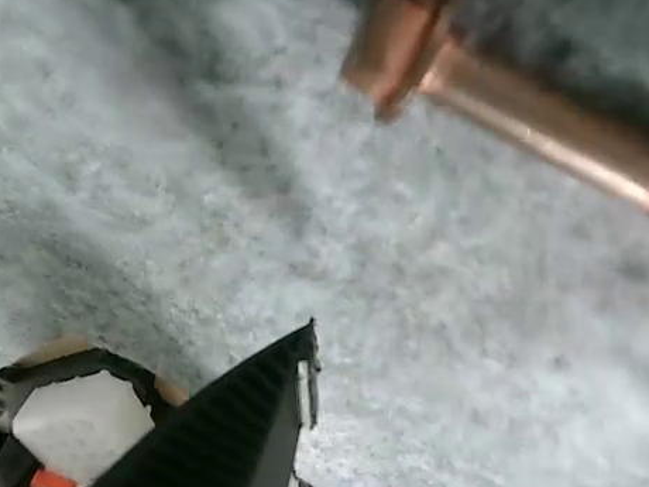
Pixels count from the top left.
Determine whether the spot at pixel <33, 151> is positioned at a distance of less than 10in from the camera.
yes

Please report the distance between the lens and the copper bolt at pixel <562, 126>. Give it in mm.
about 106mm

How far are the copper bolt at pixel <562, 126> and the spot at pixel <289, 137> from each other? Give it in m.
about 0.053m

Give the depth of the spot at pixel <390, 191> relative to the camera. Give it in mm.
about 131mm

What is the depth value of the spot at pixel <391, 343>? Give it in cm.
about 16.3cm

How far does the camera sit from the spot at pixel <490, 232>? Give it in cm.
about 13.0cm

